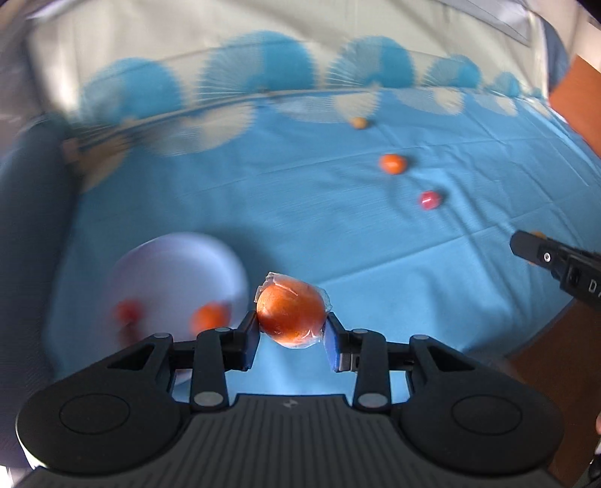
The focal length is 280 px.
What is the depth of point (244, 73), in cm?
50.7
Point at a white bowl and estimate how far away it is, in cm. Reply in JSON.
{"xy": [169, 270], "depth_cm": 34.6}
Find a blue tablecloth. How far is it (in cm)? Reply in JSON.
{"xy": [301, 210], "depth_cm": 40.7}
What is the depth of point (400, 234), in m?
0.378
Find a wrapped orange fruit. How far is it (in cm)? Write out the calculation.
Location: (290, 317)
Endpoints: (279, 344), (300, 280)
Size in pixels = √((300 - 279)² + (344 - 280)²) = 67 px
True size ≈ 3.4 cm
Distance = focal length · true size / size in pixels = 280 · 3.4 / 67 = 14.2 cm
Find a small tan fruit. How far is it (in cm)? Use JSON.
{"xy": [359, 122], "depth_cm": 50.7}
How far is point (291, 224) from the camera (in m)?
0.393
